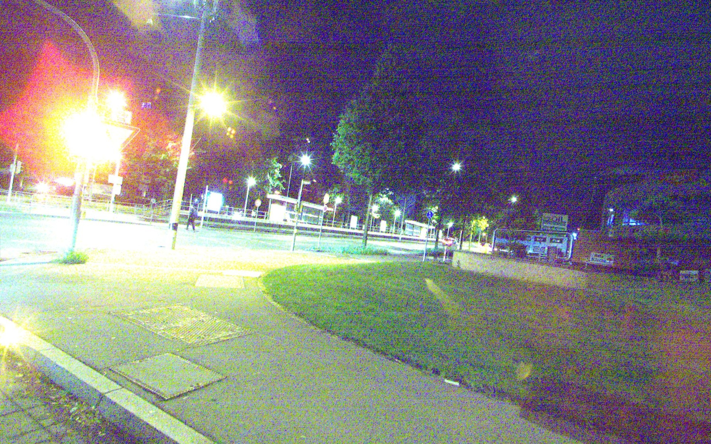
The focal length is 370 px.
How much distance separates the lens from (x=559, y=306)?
5882 millimetres

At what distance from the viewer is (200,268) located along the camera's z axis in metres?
9.38

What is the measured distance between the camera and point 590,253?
184ft

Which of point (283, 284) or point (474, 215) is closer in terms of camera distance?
point (283, 284)

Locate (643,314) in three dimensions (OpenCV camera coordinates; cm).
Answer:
(458, 127, 585)

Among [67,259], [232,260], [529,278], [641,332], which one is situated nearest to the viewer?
[641,332]

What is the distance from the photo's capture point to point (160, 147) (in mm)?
45307

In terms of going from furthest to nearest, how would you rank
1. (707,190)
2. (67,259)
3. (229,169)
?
(229,169)
(707,190)
(67,259)

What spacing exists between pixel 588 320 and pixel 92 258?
10730 millimetres

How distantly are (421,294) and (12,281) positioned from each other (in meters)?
54.7

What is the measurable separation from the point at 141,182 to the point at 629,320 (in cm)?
5751

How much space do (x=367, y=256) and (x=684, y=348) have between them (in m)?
17.0

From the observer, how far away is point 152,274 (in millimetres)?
7802

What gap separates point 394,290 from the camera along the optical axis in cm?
665

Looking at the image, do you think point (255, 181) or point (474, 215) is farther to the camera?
point (255, 181)

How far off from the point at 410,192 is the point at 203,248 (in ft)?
48.3

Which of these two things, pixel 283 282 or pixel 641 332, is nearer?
pixel 641 332

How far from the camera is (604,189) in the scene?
184 ft

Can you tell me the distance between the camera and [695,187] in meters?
39.8

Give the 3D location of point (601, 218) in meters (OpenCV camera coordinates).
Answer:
(37.54, -2.02, 56.19)

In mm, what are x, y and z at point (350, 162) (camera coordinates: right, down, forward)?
(-492, -4737, 25963)

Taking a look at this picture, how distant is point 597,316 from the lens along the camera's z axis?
557 cm

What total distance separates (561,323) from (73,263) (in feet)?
32.4
